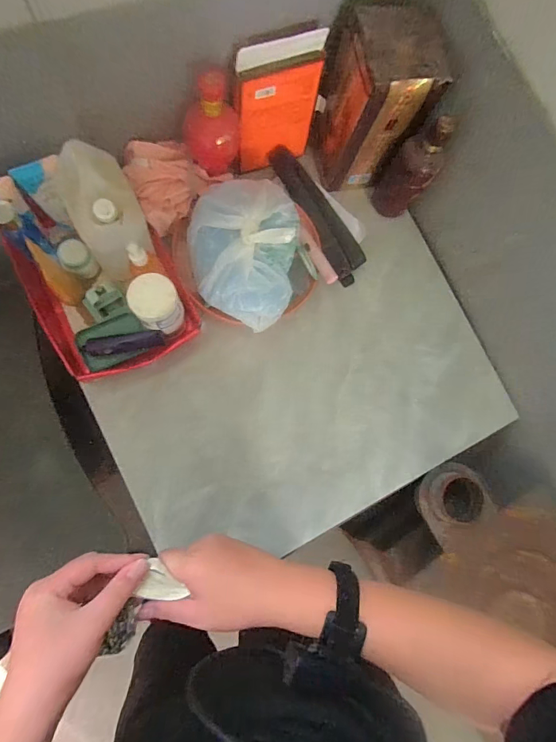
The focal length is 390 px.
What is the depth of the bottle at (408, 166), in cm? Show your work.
Opposite edges: (453, 117), (376, 212)
Actual size: about 24.2 cm
Apparent size = sqrt((453 - 376)^2 + (212 - 117)^2) = 122 px
Distance from the camera = focal length * actual size / apparent size = 390 * 24.2 / 122 = 77.4 cm
